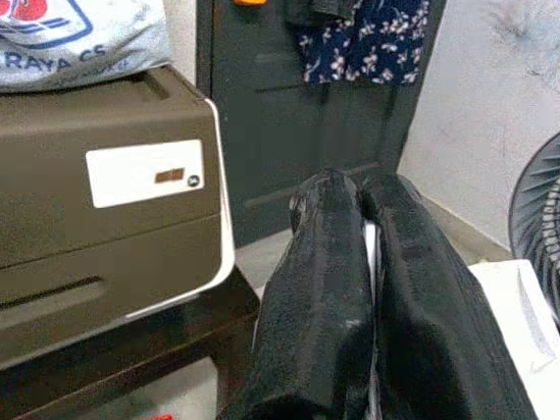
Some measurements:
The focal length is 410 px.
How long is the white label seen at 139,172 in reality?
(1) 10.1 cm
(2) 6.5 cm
1
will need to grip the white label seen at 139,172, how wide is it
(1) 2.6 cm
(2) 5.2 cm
2
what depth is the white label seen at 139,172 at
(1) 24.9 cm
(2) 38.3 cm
2
